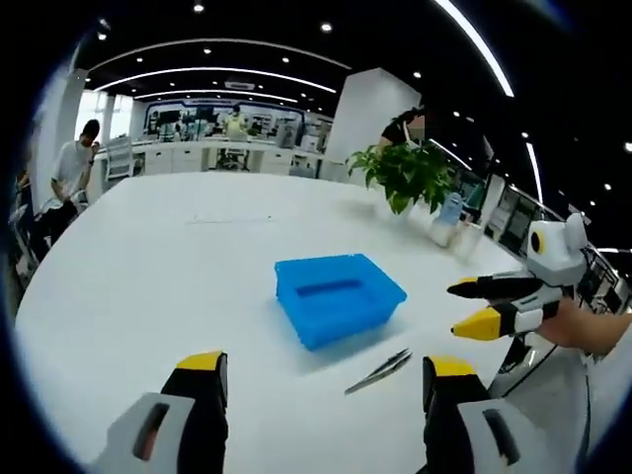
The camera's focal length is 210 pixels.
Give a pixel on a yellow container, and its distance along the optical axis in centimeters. not visible
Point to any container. (336, 296)
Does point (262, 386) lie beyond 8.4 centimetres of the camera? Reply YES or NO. YES
